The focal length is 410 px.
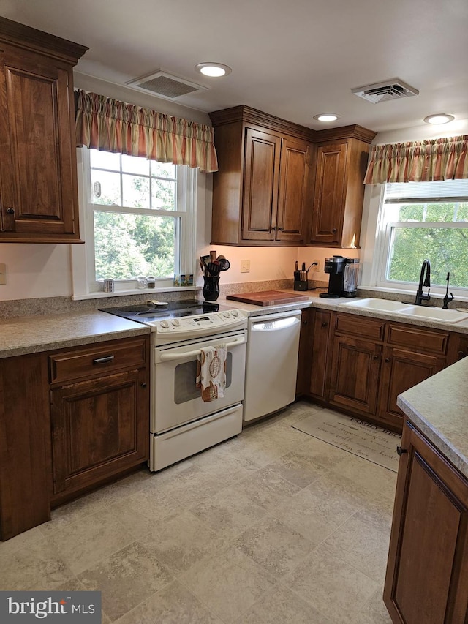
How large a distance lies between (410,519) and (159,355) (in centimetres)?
152

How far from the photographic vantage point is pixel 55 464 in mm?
2105

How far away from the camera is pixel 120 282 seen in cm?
295

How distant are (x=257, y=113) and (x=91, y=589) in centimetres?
313

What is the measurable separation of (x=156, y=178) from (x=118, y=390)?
162 cm

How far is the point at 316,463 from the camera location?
2746 millimetres

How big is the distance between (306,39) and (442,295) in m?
2.29

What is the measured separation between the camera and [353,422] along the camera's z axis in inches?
133

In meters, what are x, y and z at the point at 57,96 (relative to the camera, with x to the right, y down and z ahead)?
(-0.92, -1.12, 2.15)

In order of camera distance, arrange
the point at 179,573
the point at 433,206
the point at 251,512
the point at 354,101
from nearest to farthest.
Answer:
the point at 179,573
the point at 251,512
the point at 354,101
the point at 433,206

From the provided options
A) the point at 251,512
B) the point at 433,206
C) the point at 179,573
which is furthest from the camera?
the point at 433,206

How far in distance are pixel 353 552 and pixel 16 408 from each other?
1739 millimetres

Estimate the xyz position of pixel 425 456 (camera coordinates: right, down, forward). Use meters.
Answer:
(0.61, 0.46, 1.30)

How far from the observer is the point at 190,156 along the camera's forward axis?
3068 millimetres

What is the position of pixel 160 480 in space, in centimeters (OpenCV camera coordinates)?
(-44, 102, 250)

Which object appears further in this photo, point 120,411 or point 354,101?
point 354,101

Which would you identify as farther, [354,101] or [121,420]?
[354,101]

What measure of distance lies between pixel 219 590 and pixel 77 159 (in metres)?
2.43

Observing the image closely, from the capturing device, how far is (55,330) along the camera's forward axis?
216 cm

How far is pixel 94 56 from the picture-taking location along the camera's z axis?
229cm

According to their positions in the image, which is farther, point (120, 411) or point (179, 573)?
point (120, 411)

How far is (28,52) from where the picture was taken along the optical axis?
6.64 ft

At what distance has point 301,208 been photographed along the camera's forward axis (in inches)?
149
